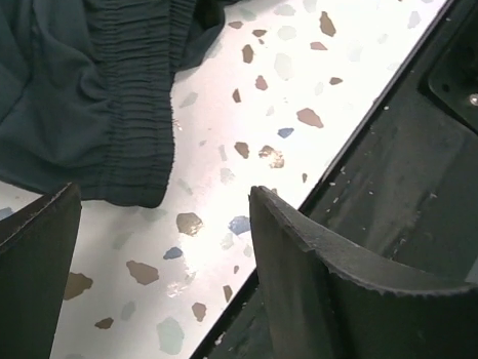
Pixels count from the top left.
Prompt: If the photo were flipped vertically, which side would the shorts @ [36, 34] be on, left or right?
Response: left

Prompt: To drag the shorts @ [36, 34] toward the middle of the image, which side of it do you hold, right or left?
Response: right

